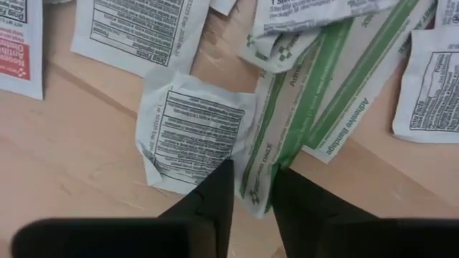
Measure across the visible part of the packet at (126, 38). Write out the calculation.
Actual size: about 5.1 cm
Endpoints: (73, 38), (199, 38)
Apparent size = 199 - 73 = 126 px
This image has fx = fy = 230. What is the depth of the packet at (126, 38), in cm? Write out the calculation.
Distance from the camera = focal length * actual size / apparent size = 230 * 5.1 / 126 = 9.3 cm
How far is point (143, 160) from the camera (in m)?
0.11
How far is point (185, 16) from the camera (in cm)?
9.1
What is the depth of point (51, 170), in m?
0.11
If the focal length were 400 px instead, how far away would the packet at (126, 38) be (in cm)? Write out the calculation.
Distance from the camera = focal length * actual size / apparent size = 400 * 5.1 / 126 = 16.2 cm
